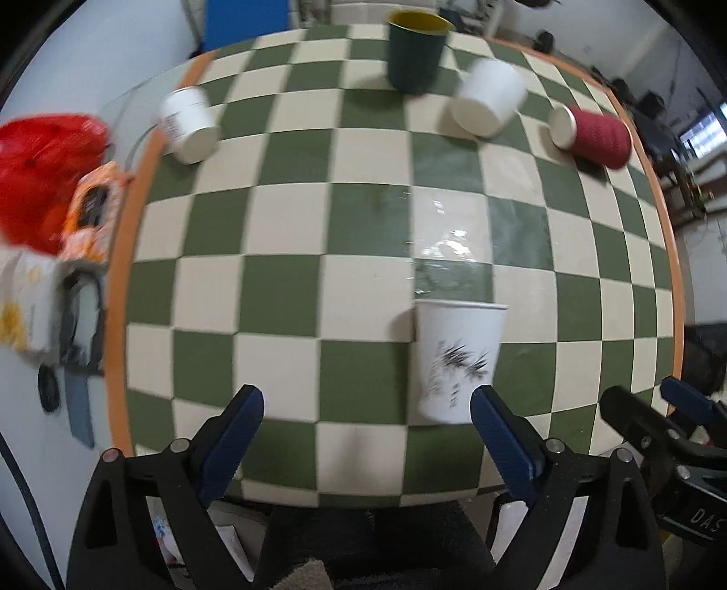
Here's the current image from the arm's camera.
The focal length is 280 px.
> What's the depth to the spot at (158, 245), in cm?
Around 26 cm.
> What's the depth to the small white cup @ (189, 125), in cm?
Around 22 cm.
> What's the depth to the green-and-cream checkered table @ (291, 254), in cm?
Around 26 cm.
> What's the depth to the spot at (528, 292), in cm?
Around 25 cm.
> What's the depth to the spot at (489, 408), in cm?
Around 10 cm.
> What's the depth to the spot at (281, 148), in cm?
Around 27 cm.
